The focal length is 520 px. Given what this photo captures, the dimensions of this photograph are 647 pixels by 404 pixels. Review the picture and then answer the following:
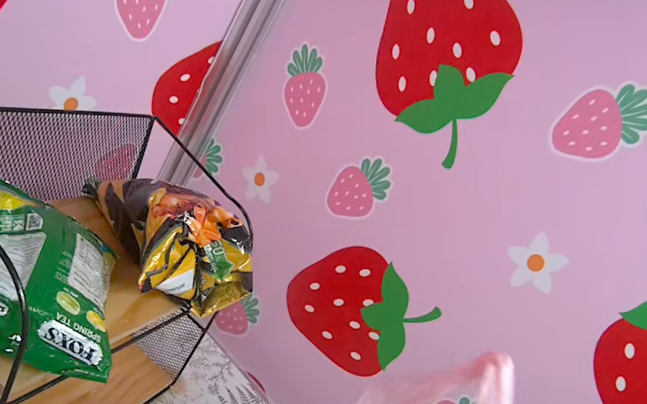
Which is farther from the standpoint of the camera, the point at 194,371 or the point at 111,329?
the point at 194,371

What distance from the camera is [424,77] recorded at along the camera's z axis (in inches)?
26.36

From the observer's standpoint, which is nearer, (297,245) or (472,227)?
(472,227)

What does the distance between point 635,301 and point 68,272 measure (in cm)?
55.7

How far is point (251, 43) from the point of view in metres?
0.77

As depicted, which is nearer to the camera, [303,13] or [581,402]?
[581,402]

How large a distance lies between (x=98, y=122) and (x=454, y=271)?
42.7 centimetres

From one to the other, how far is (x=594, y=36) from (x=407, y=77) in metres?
0.20

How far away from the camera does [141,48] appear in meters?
0.67

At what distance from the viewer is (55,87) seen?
610 millimetres

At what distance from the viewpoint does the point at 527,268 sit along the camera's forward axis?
0.61m

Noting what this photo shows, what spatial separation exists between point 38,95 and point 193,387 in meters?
0.36

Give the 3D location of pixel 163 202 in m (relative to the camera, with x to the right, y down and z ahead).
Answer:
(-0.131, 0.003, 0.425)

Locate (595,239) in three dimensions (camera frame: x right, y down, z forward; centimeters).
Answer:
(29.7, 4.3, 57.8)

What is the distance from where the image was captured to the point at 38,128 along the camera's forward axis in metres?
0.44

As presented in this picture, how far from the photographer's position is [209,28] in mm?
742

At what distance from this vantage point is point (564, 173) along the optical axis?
23.39 inches

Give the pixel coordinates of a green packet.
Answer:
(0, 283)
